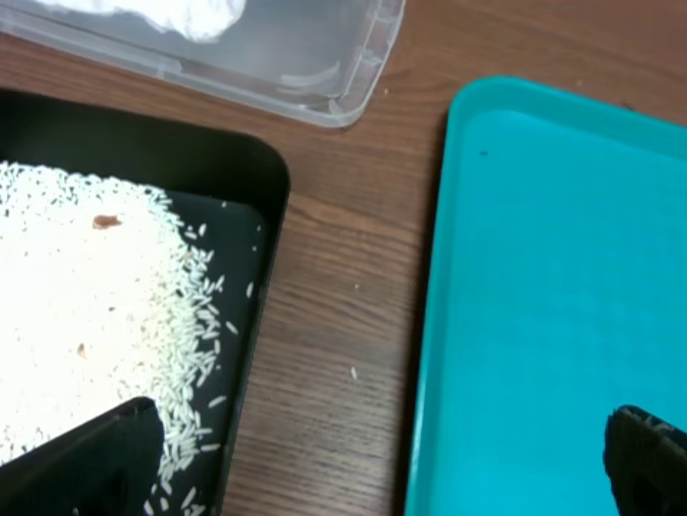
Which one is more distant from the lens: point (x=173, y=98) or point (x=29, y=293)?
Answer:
Point (x=173, y=98)
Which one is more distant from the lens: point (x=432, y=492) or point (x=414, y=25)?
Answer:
Point (x=414, y=25)
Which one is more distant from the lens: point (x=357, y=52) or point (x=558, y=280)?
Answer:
Point (x=357, y=52)
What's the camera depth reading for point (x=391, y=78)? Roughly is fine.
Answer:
30 cm
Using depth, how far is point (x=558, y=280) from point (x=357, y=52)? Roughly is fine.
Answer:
18 cm
